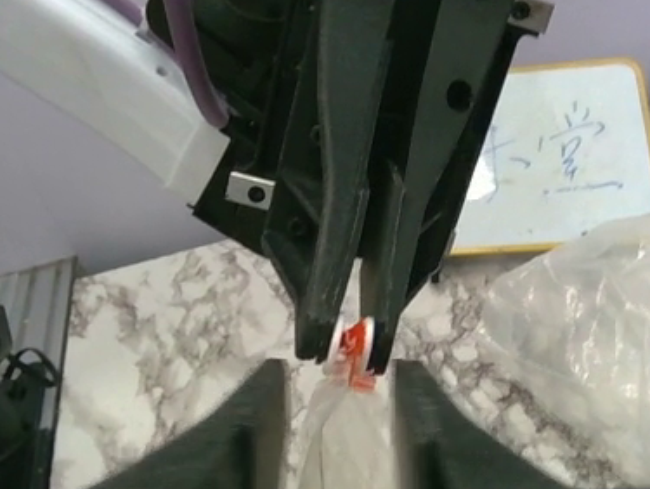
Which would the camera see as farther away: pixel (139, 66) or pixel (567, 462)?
Pixel (567, 462).
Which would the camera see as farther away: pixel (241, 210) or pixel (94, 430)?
Pixel (94, 430).
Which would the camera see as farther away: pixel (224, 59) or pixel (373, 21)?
Pixel (224, 59).
